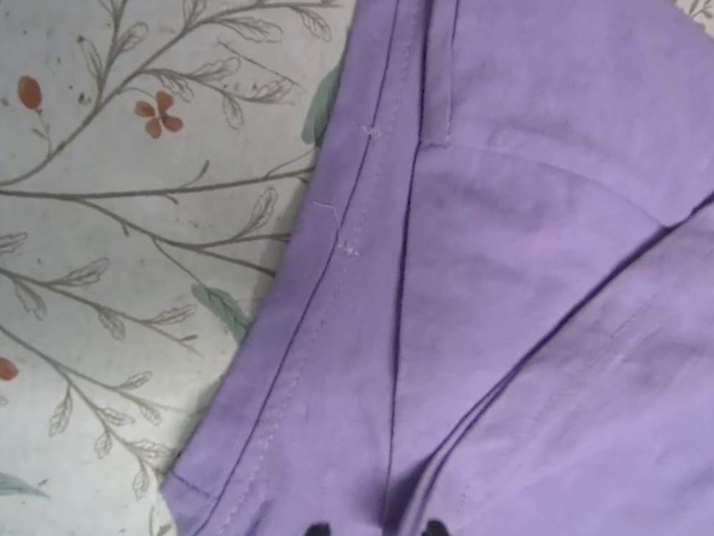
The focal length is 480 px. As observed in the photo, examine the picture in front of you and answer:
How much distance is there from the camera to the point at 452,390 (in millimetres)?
163

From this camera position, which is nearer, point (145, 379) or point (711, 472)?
point (145, 379)

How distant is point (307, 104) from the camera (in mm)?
151

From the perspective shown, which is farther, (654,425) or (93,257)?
(654,425)

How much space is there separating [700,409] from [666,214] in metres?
0.068

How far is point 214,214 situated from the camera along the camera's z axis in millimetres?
147

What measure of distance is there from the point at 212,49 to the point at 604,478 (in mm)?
186

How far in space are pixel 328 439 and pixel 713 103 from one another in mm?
176

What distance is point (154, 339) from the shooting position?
147 millimetres

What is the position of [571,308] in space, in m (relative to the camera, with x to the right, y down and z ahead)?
(0.075, 0.013, 0.165)

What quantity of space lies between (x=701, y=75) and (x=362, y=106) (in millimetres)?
125

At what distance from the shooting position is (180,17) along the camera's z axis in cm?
14.2

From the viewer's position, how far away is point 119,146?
0.141 m

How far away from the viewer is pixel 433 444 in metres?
0.163

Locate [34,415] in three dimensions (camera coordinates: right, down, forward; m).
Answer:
(-0.092, 0.040, 0.142)

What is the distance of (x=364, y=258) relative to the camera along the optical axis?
156 millimetres

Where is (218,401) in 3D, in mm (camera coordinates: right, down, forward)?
(-43, 39, 151)

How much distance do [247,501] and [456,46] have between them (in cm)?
15.2

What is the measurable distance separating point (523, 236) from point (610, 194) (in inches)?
1.37

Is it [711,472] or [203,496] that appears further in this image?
[711,472]

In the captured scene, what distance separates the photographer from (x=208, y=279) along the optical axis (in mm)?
148
